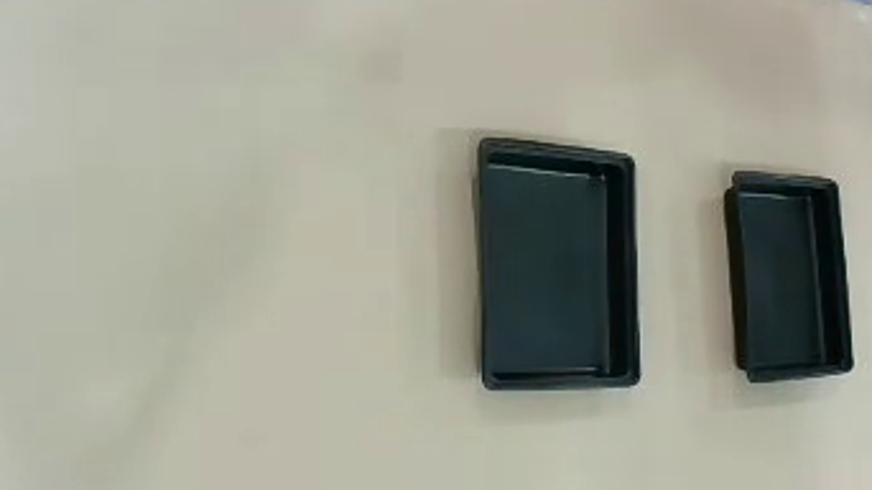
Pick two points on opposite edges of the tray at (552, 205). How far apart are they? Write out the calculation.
Actual span ≈ 12.8 cm
Edges: (481, 264), (636, 261)
Apparent span = √((636 - 481)² + (264 - 261)²) = 155 px
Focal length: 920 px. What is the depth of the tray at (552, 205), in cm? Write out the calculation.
Distance = focal length · actual span / apparent span = 920 · 12.8 / 155 = 76.0 cm
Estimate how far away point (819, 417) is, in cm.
88.5
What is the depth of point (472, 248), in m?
0.693
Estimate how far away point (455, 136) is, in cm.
68.5
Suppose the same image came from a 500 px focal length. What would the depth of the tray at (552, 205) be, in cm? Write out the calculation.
Distance = focal length · actual span / apparent span = 500 · 12.8 / 155 = 41.3 cm
